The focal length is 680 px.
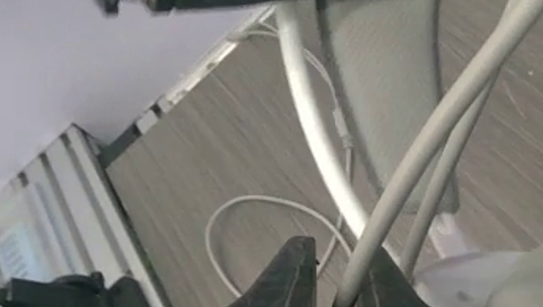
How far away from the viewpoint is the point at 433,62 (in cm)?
21.2

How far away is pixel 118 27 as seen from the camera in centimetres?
68.6

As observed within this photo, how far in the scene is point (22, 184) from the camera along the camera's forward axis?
724 millimetres

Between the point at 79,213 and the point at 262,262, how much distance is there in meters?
0.221

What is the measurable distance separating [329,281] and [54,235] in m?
0.304

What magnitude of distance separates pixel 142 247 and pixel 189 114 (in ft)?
0.427

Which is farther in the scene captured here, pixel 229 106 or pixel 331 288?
pixel 229 106

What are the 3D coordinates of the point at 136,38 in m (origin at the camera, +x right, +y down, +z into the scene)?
(-0.132, -0.114, 0.702)

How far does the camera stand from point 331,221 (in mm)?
498

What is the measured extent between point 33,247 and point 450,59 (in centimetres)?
42.3

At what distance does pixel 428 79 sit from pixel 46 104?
1.848ft

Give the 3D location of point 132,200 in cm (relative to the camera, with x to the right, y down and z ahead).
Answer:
(-12.2, 4.3, 62.7)

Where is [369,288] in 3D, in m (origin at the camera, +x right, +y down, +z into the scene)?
(0.016, 0.023, 0.112)

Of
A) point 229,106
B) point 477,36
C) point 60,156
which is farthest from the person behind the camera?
point 60,156

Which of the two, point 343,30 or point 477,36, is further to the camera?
point 477,36

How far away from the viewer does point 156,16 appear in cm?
69.7

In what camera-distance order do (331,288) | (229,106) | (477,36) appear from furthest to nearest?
(229,106)
(477,36)
(331,288)

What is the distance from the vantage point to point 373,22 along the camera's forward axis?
20.6 cm

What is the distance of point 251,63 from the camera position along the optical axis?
62.7 cm

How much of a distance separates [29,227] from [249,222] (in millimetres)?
261

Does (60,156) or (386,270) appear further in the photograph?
(60,156)

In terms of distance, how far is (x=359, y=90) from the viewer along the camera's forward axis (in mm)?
204

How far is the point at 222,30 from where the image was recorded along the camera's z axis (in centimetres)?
73.5
